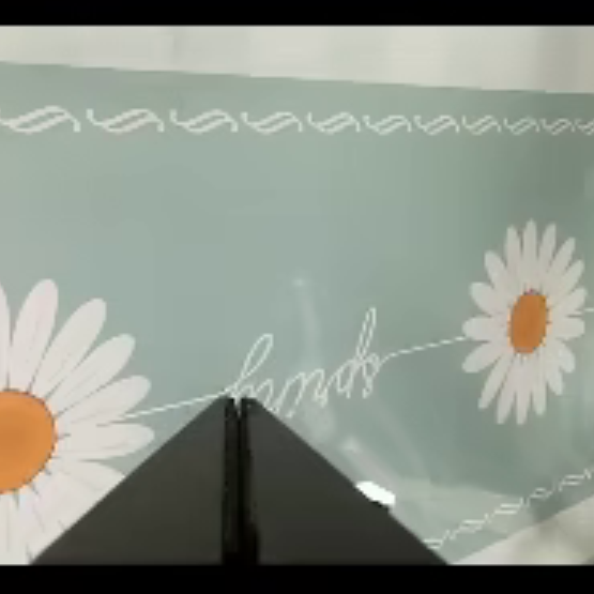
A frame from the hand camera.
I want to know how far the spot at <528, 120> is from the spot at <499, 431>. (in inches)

7.0 inches

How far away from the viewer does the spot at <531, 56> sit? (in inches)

17.1 inches

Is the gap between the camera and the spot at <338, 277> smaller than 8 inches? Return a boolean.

false

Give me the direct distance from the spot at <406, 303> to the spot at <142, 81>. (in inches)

6.9 inches

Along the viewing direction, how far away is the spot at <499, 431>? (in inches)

17.8 inches

